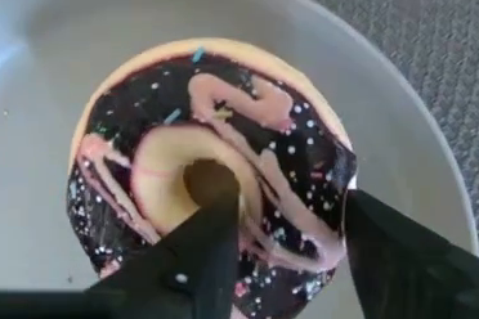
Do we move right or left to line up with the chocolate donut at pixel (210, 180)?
left

